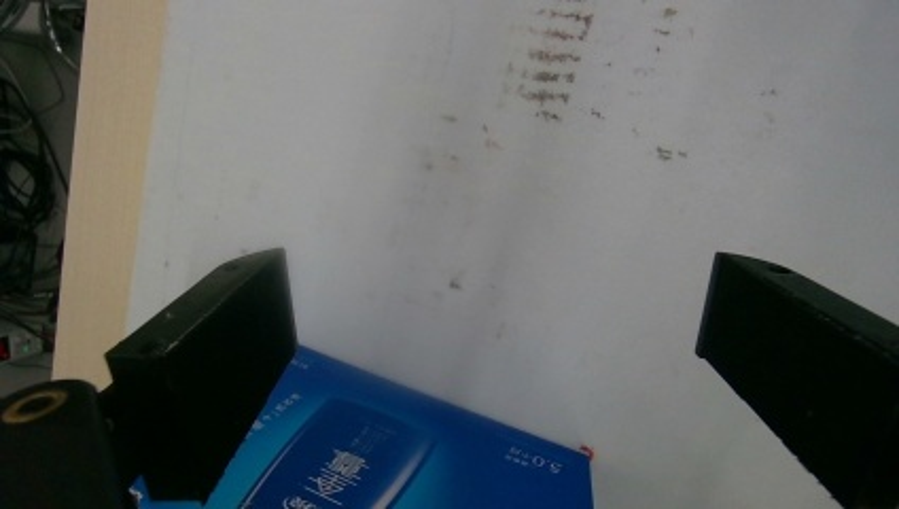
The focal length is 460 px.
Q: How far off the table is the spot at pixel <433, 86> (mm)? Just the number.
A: 0
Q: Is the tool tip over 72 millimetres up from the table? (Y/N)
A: Y
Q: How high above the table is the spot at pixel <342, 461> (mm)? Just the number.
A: 94
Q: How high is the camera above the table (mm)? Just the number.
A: 283
